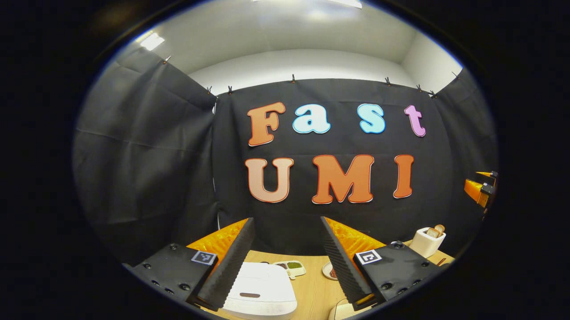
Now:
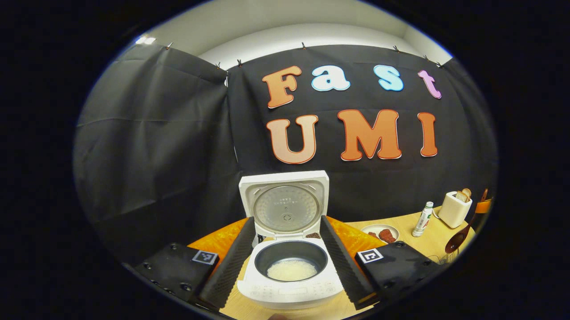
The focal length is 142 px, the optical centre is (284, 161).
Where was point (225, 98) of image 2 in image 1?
[210, 128]
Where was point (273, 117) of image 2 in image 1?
[252, 155]
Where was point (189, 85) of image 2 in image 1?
[178, 111]
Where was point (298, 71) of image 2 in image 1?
[282, 108]
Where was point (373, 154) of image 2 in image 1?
[344, 199]
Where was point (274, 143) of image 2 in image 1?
[250, 181]
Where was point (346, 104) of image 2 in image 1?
[323, 148]
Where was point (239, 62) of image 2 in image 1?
[230, 89]
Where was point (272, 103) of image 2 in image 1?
[253, 141]
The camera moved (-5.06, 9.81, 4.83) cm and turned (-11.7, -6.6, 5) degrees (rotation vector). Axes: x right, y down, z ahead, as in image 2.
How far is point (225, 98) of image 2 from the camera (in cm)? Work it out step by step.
In image 1: (210, 128)
Lens distortion: too large to triangulate
Depth ≈ 103.7 cm
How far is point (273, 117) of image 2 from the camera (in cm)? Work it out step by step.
In image 1: (252, 155)
Lens distortion: too large to triangulate
Depth ≈ 92.7 cm
